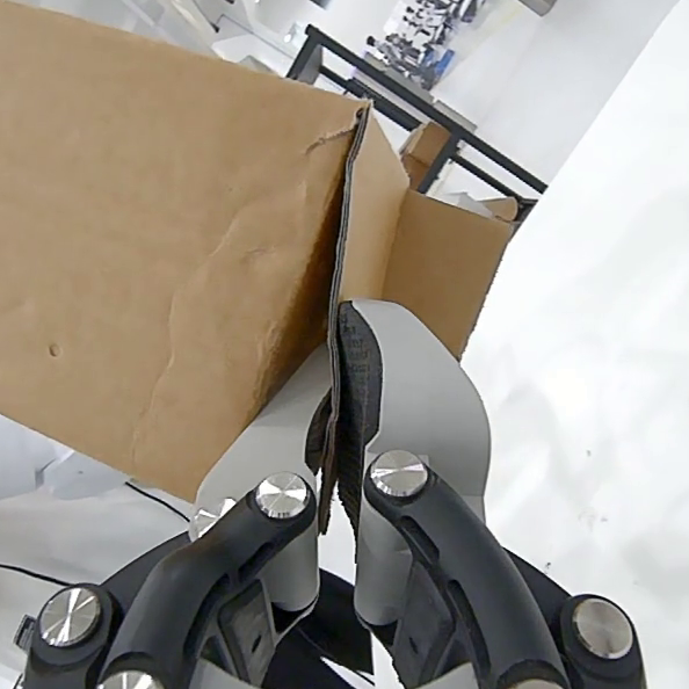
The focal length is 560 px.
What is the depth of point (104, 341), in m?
0.119
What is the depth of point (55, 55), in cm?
11.5
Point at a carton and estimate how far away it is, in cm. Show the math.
Position in the image: (135, 237)
Edges: (79, 449), (257, 73)
Apparent size = √((257 − 79)² + (449 − 73)²) = 416 px
Real size ≈ 8.4 cm
Depth = focal length × real size ÷ apparent size = 560 × 8.4 ÷ 416 = 11.3 cm
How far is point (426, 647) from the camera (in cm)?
8.4
